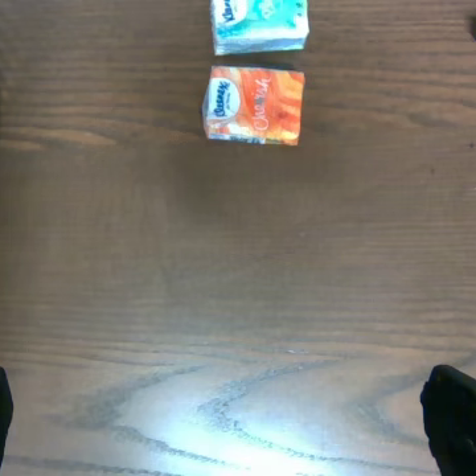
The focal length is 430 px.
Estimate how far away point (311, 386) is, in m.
0.328
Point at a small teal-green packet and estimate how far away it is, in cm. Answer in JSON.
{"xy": [257, 25], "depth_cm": 33.3}
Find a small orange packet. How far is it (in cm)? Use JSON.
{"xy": [254, 94], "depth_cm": 32.8}
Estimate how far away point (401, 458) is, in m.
0.318
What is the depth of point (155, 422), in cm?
33.0
